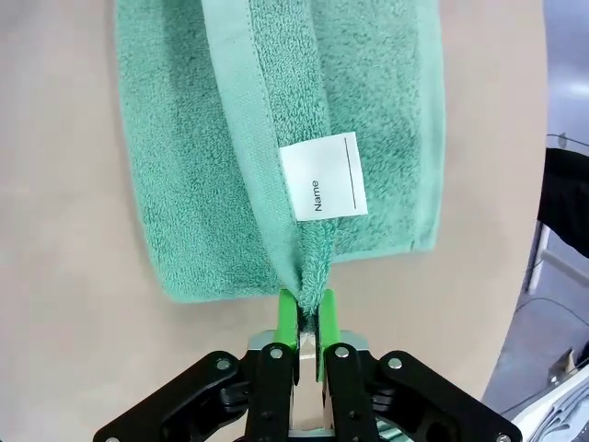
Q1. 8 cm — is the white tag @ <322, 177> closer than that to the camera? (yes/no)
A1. No

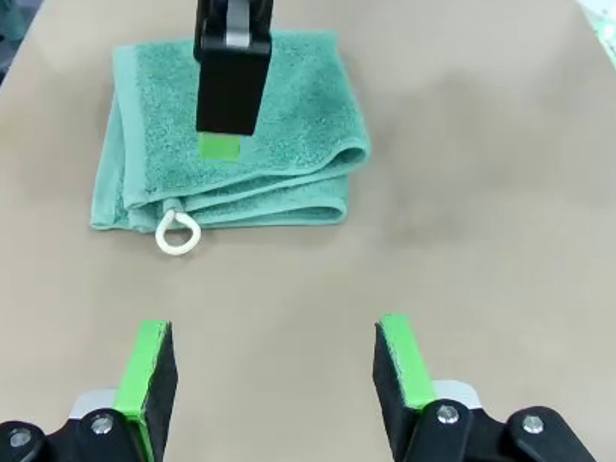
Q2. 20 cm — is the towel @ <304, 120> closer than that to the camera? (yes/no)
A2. No

